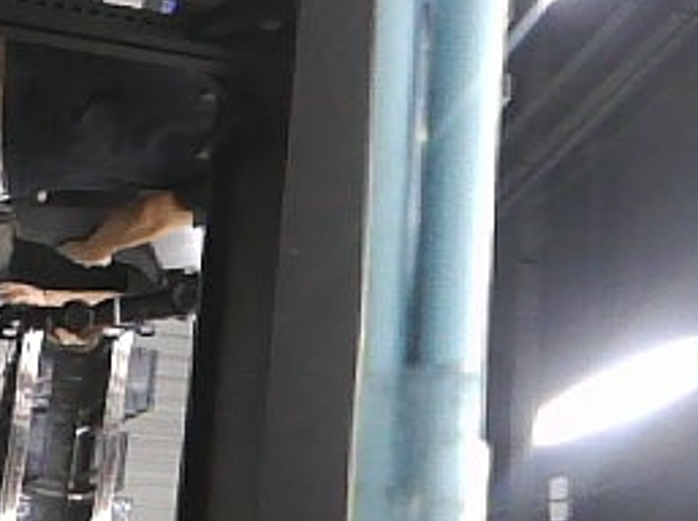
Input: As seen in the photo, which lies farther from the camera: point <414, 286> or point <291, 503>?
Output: I think point <291, 503>.
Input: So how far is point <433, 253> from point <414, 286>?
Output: My estimate is 0.1 inches.
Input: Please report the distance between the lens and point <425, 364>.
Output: 3.9 inches.
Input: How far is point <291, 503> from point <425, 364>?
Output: About 55.3 inches.
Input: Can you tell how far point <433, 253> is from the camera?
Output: That's 3.8 inches.
